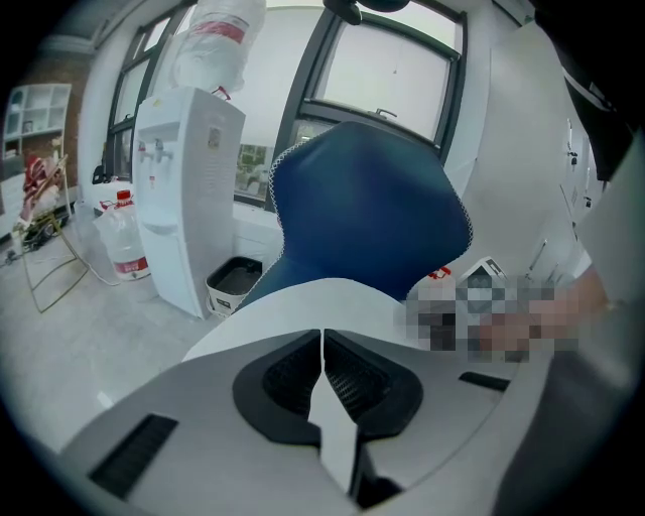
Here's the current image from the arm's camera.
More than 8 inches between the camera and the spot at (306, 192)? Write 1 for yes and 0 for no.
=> 1
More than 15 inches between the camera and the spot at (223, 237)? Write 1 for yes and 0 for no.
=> 1
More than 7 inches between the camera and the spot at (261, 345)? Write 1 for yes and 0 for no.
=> 0
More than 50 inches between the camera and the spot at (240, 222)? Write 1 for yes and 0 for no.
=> 0
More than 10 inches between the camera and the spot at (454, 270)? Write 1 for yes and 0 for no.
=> 1
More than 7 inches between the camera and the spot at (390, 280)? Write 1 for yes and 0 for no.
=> 1
